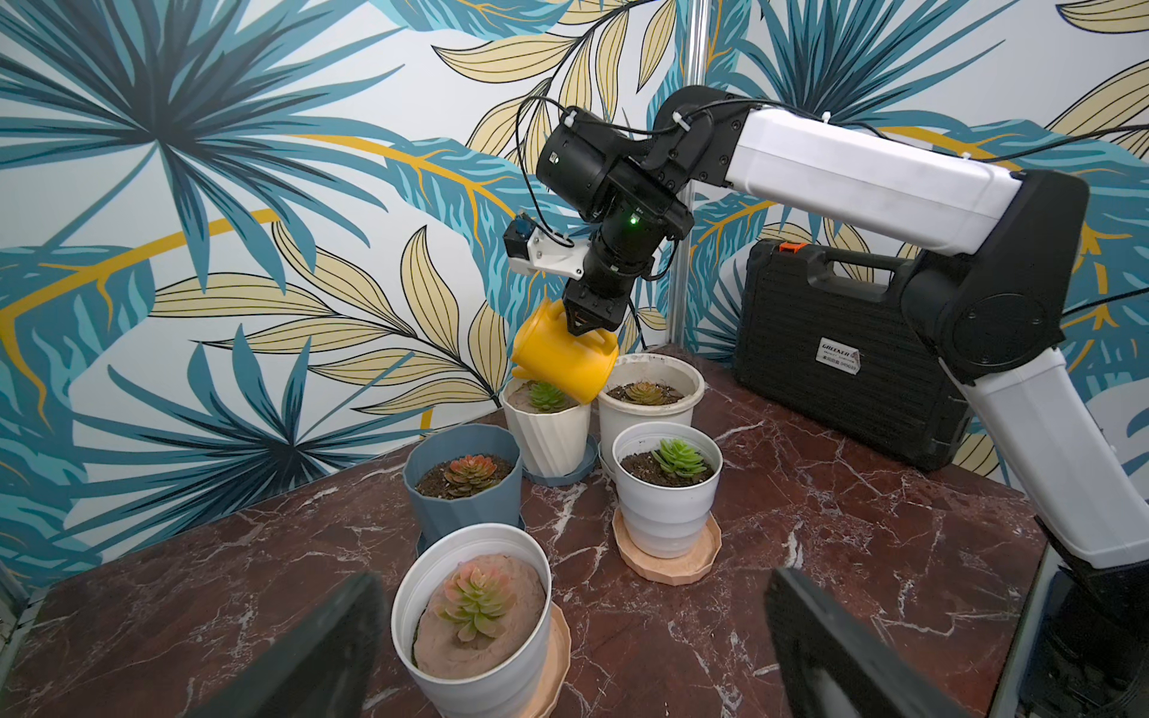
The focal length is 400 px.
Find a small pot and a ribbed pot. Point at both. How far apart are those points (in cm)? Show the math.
Small pot: at (668, 497), depth ≈ 43.5 cm
Ribbed pot: at (550, 435), depth ≈ 57.2 cm
Difference in the image plane ≈ 14.1 cm
Depth difference = 57.2 − 43.5 = 13.7 cm
Straight-line distance = √(difference in the image plane² + depth difference²) = √(14.1² + 13.7²) = 19.7 cm
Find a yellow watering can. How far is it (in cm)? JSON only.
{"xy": [564, 364], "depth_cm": 51.4}
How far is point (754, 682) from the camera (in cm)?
38.0
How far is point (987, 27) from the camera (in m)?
0.547
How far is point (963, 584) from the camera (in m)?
0.460
